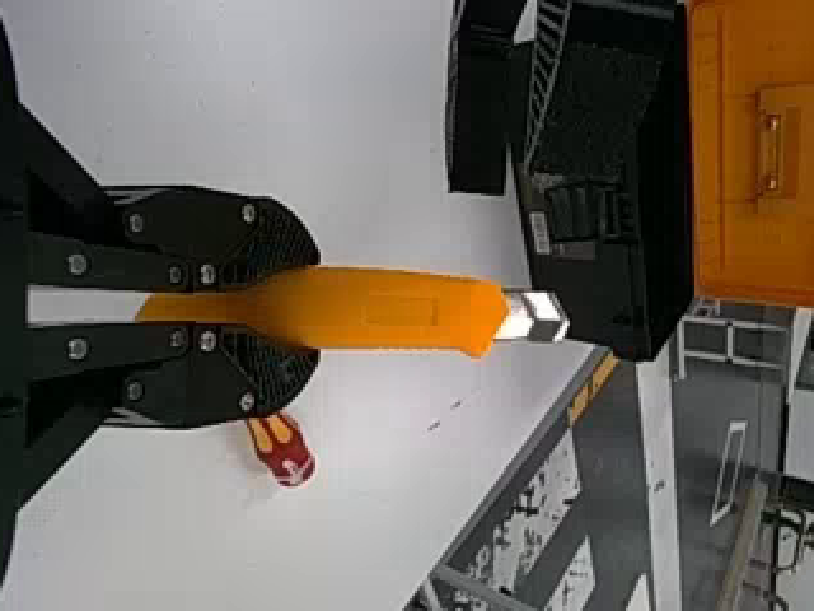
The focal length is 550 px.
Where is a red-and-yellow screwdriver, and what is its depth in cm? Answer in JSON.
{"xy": [278, 449], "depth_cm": 36.7}
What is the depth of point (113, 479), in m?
0.311
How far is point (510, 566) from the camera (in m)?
2.246
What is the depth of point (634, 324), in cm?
60.0
